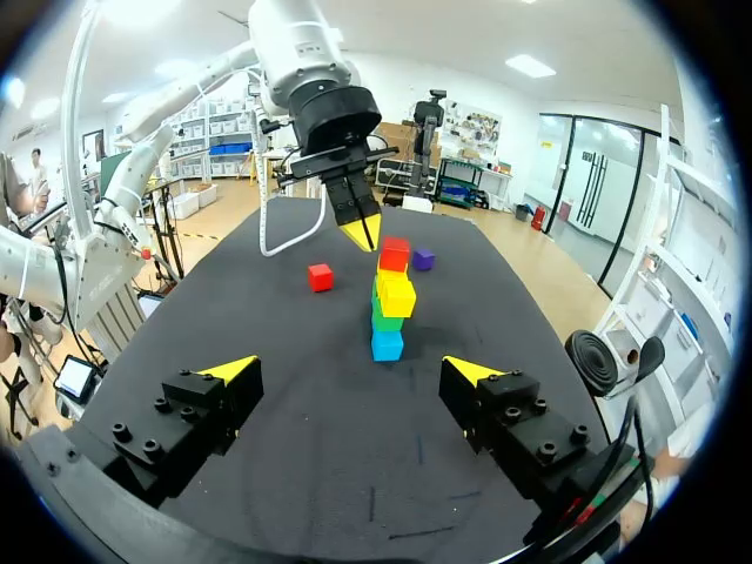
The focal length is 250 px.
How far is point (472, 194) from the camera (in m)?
3.93
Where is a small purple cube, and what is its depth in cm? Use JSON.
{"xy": [424, 259], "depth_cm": 46.0}
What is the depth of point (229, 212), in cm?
262.6
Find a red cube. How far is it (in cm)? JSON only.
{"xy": [395, 249], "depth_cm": 27.3}
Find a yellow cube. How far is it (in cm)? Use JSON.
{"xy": [397, 299], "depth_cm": 25.3}
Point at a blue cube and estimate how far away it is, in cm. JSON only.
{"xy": [388, 346], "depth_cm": 27.2}
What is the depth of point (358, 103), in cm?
16.5
